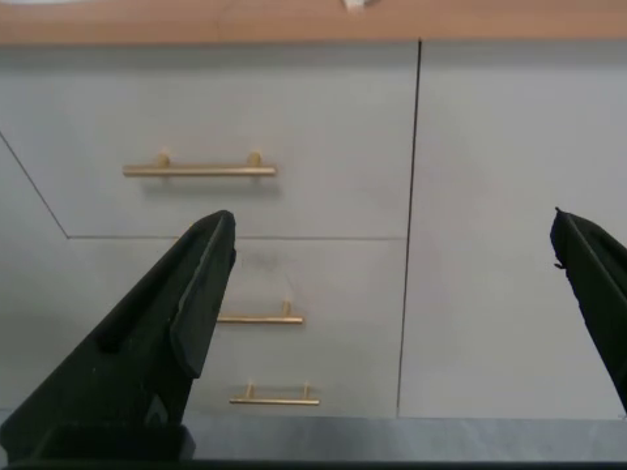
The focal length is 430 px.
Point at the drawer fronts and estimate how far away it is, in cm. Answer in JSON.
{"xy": [197, 144], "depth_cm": 39.5}
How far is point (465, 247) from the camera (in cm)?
47.5
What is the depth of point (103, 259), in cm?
50.9
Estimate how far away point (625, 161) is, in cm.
38.8
